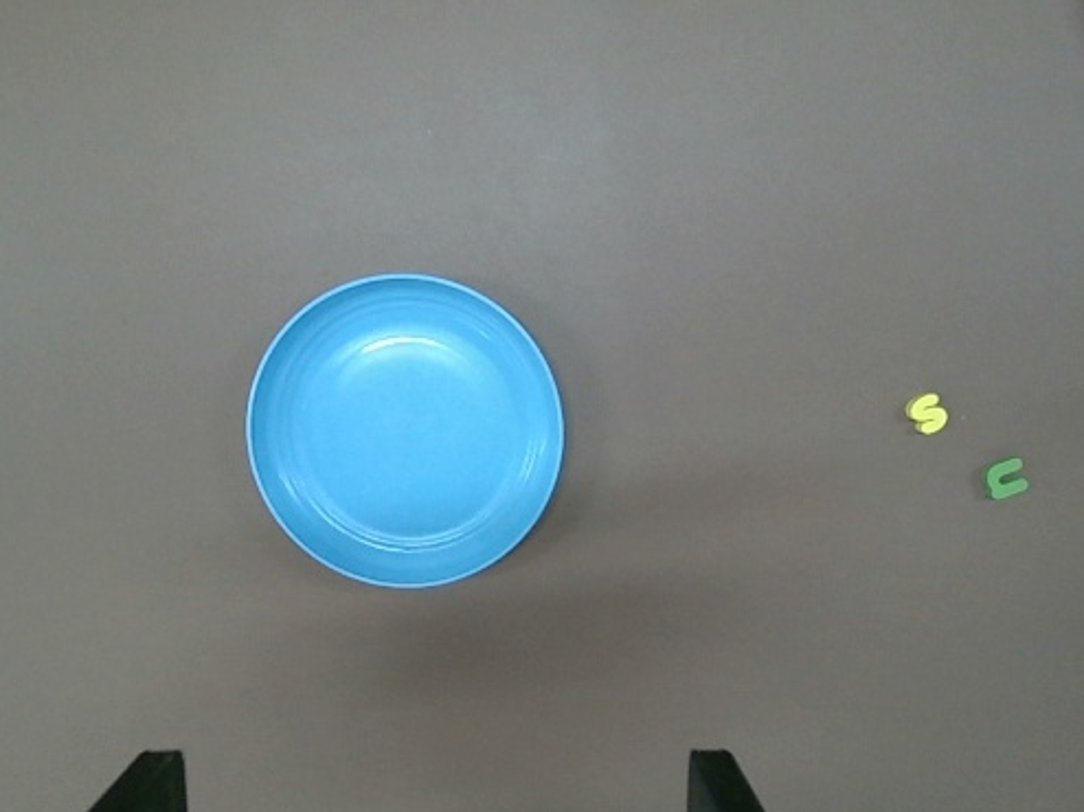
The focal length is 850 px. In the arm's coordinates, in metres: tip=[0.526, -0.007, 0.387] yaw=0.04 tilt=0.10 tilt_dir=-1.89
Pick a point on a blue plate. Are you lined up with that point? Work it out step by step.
Blue plate: pixel (407, 424)
Going straight down, the gripper lands at: (499, 432)
Error right in the image ≈ -0.059 m
Error up in the image ≈ 0.006 m
Image right, in the arm's axes = (cos(yaw), sin(yaw)) = (cos(0.04), sin(0.04)) = (0.999, 0.040)
Image up, in the arm's axes = (-sin(yaw), cos(yaw)) = (-0.040, 0.999)
Move = error right × image right + error up × image up = -0.059 × (0.999, 0.040) + 0.006 × (-0.040, 0.999) = (-0.059, 0.004) m
Target = tip + move = (0.526, -0.007) + (-0.059, 0.004) = (0.467, -0.003) m
Length of the move = √((-0.059)² + 0.004²) = 0.059 m
Lined up (within 0.02 m)? 0.059 ≥ 0.02, so no
